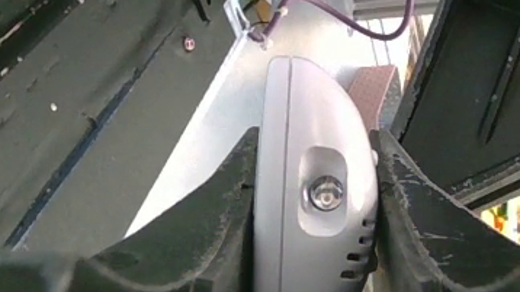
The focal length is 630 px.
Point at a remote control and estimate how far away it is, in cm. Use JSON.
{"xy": [310, 220], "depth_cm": 8.9}
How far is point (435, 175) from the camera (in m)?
0.16
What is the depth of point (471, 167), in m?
0.16
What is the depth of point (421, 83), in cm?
17.2
